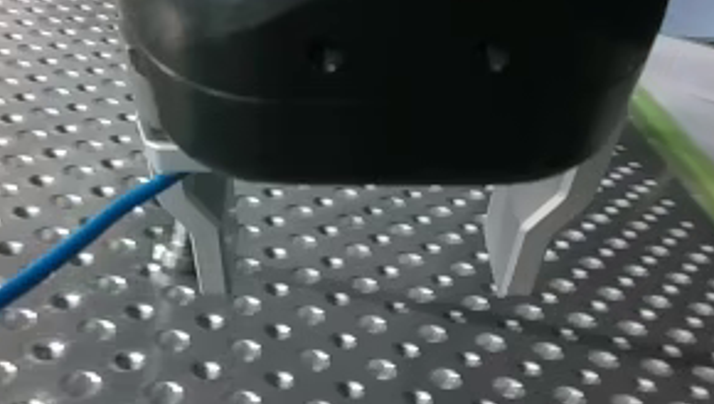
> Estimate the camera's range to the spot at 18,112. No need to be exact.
28 cm
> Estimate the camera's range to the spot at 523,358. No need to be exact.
24 cm
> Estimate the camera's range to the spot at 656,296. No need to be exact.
30 cm
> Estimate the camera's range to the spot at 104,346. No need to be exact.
19 cm
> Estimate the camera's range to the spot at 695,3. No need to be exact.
86 cm
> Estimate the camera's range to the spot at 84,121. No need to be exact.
29 cm
